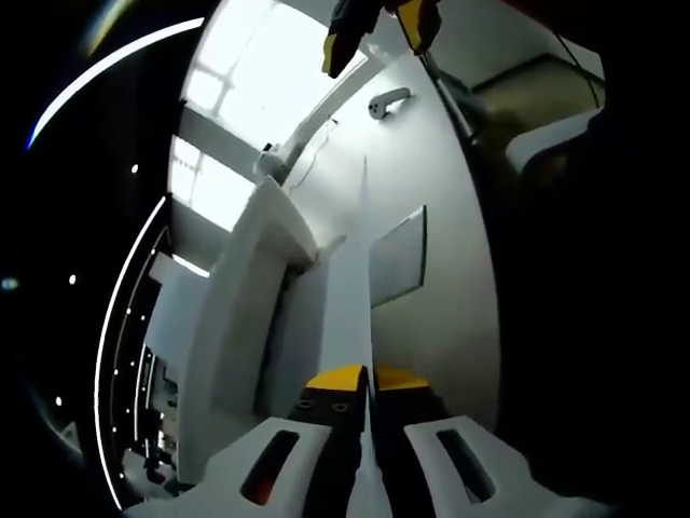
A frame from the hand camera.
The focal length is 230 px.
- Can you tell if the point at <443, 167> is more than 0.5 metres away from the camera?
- Nope
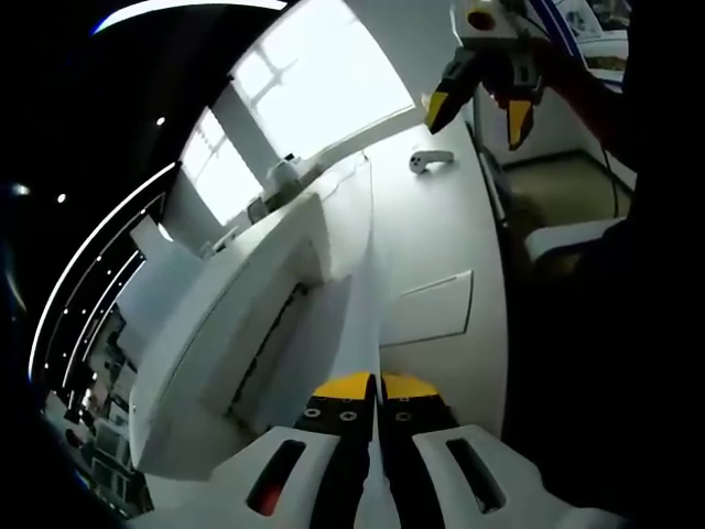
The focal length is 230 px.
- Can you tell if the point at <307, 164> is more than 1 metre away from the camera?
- Yep
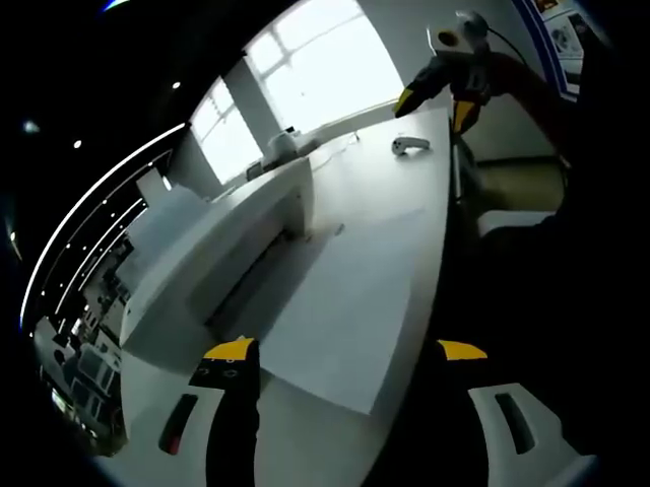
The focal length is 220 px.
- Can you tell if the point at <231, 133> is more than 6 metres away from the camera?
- Nope
